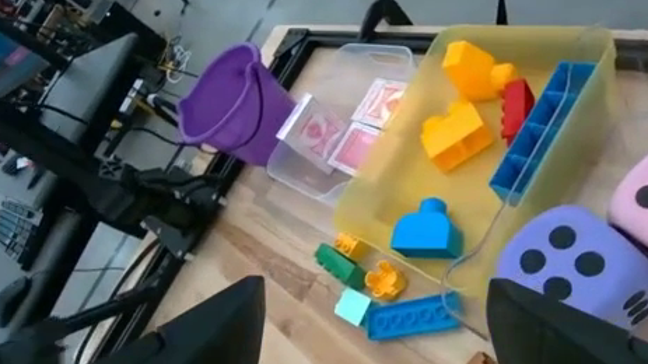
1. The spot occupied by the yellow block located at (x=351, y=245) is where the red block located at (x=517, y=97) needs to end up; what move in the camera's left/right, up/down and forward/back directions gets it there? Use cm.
Left by 15.6cm; down by 14.8cm; forward by 8.0cm
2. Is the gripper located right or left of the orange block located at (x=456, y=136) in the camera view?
Left
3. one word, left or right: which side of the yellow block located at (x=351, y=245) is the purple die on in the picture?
Right
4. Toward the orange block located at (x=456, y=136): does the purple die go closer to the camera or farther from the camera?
Farther
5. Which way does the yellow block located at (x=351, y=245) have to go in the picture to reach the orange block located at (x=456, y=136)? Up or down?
Up
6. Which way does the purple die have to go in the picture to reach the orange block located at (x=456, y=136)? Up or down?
Up
